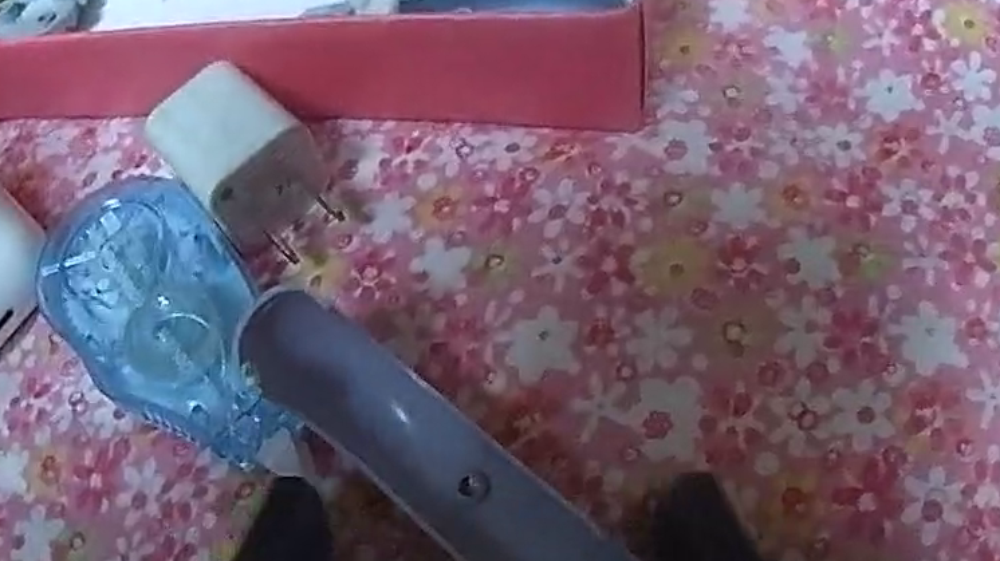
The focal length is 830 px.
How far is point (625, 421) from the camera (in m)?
0.133
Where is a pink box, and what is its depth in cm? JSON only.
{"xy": [430, 72], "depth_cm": 16.2}
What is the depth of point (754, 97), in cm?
16.9
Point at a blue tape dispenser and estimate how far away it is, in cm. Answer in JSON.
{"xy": [157, 322], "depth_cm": 14.7}
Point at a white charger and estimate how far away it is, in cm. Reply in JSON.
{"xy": [244, 161], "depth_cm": 14.8}
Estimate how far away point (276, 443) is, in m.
0.133
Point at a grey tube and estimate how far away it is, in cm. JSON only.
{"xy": [445, 475], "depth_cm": 12.3}
